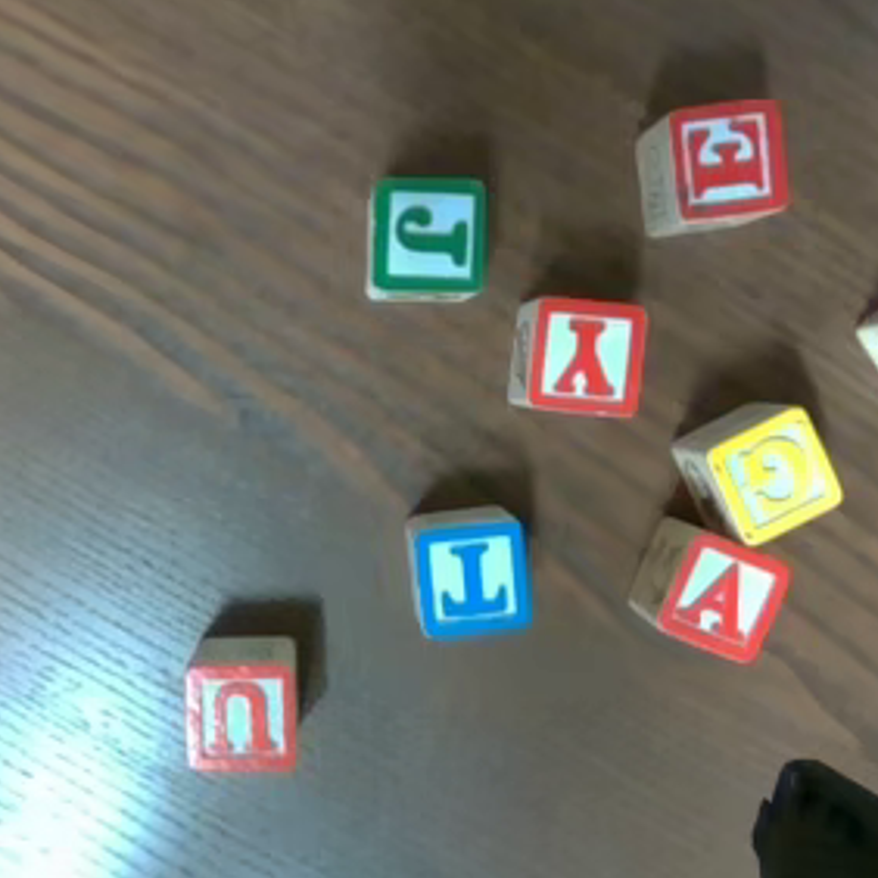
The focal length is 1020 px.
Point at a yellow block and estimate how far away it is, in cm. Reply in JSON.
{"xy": [767, 465], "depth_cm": 27.7}
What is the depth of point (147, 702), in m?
0.313
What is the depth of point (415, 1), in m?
0.296
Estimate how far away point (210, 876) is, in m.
0.318
